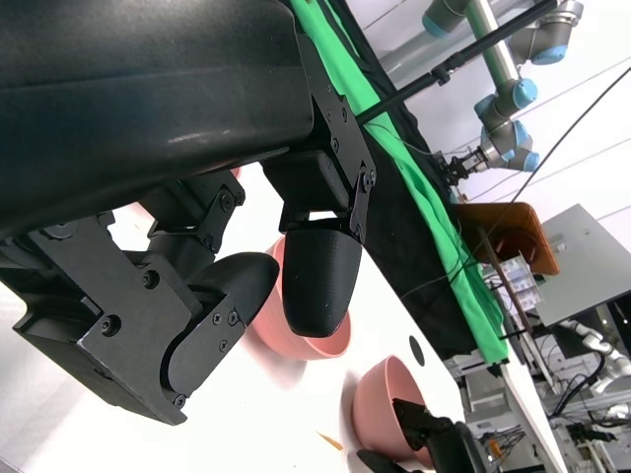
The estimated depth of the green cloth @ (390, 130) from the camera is 96.3 cm.
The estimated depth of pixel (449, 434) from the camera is 34.2 cm.
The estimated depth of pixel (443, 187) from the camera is 130.2 cm.
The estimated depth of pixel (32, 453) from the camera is 17.3 cm.
